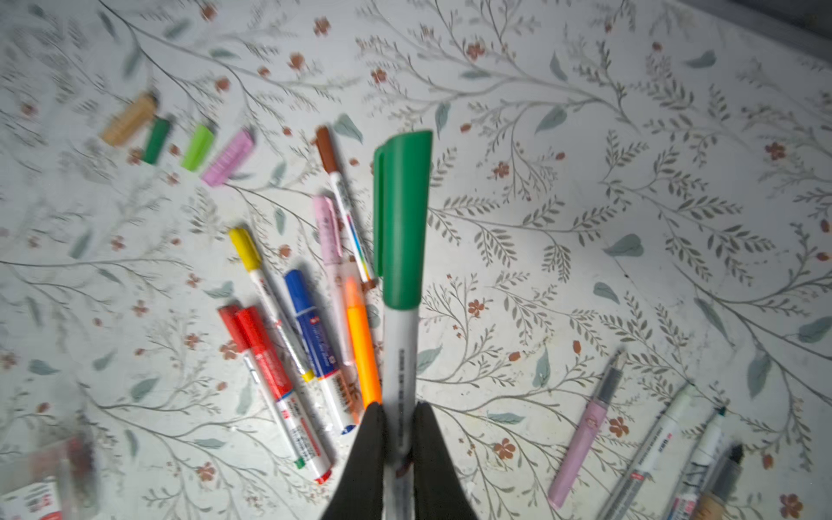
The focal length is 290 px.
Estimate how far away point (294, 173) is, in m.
0.267
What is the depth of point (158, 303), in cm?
26.5
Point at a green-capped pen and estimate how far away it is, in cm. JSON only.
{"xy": [403, 287], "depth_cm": 7.2}
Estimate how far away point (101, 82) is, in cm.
28.9
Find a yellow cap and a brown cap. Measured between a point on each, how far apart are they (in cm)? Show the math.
Yellow cap: at (241, 239), depth ≈ 25.4 cm
Brown cap: at (325, 143), depth ≈ 25.6 cm
Offset in the image plane ≈ 10.7 cm
Depth offset = 25.6 - 25.4 = 0.2 cm
Total distance = √(offset in the image plane² + depth offset²) = √(10.7² + 0.2²) = 10.7 cm
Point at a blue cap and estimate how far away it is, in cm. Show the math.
Position in the image: (296, 284)
Opposite edges: (290, 270), (305, 310)
Size in pixels = √((305 - 290)² + (310 - 270)²) = 43 px
True size ≈ 3.4 cm
Depth = focal length × true size / size in pixels = 290 × 3.4 / 43 = 22.9 cm
